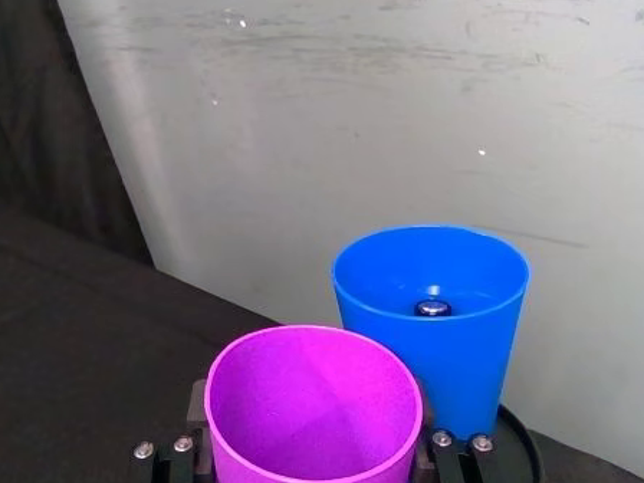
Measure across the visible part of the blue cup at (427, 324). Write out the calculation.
Physical span ≈ 5.9 cm
Edge pixels: (338, 303), (512, 344)
Span in the image = √((512 − 338)² + (344 − 303)²) = 179 px
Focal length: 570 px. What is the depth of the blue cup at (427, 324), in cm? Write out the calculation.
Distance = focal length × physical span / span in the image = 570 × 5.9 / 179 = 18.8 cm
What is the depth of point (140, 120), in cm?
96.8
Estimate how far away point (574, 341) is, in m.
0.614
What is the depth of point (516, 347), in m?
0.669
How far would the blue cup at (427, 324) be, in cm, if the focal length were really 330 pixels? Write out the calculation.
Distance = focal length × physical span / span in the image = 330 × 5.9 / 179 = 10.9 cm
